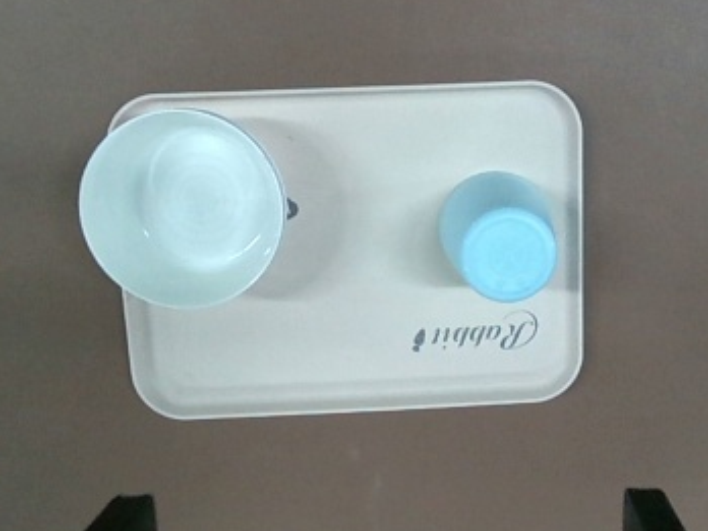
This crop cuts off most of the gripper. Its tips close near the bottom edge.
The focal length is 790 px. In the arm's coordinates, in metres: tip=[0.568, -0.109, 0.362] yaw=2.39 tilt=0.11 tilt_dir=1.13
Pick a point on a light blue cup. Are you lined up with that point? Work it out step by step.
Light blue cup: at (493, 224)
Going straight down, the gripper lands at: (409, 197)
Error right in the picture ≈ 0.047 m
Error up in the picture ≈ -0.001 m
Picture right, in the arm's axes = (cos(yaw), sin(yaw)) = (cos(2.39), sin(2.39)) = (-0.731, 0.683)
Picture up, in the arm's axes = (-sin(yaw), cos(yaw)) = (-0.683, -0.731)
Move = error right × picture right + error up × picture up = 0.047 × (-0.731, 0.683) + (-0.001) × (-0.683, -0.731) = (-0.034, 0.033) m
Target = tip + move = (0.568, -0.109) + (-0.034, 0.033) = (0.534, -0.076) m
Length of the move = √((-0.034)² + 0.033²) = 0.047 m
Lined up (within 0.02 m)? 0.047 ≥ 0.02, so no
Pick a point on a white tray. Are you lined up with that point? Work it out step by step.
White tray: at (359, 320)
Going straight down, the gripper lands at: (409, 197)
Error right in the picture ≈ -0.037 m
Error up in the picture ≈ -0.084 m
Picture right, in the arm's axes = (cos(yaw), sin(yaw)) = (cos(2.39), sin(2.39)) = (-0.731, 0.683)
Picture up, in the arm's axes = (-sin(yaw), cos(yaw)) = (-0.683, -0.731)
Move = error right × picture right + error up × picture up = -0.037 × (-0.731, 0.683) + (-0.084) × (-0.683, -0.731) = (0.084, 0.036) m
Target = tip + move = (0.568, -0.109) + (0.084, 0.036) = (0.652, -0.073) m
Length of the move = √(0.084² + 0.036²) = 0.091 m
Lined up (within 0.02 m)? 0.091 ≥ 0.02, so no
